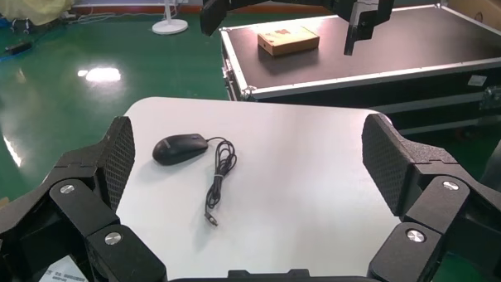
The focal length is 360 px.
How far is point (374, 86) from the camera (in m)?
1.503
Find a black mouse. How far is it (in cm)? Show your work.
Location: (178, 148)
Endpoints: (153, 156), (204, 139)
Size in the image = sqrt((204 - 153)^2 + (156 - 139)^2) = 54 px
True size: about 10.4 cm
Depth = focal length * true size / size in the image = 360 * 10.4 / 54 = 69.3 cm
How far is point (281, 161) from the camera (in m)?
0.672
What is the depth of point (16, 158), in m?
2.030
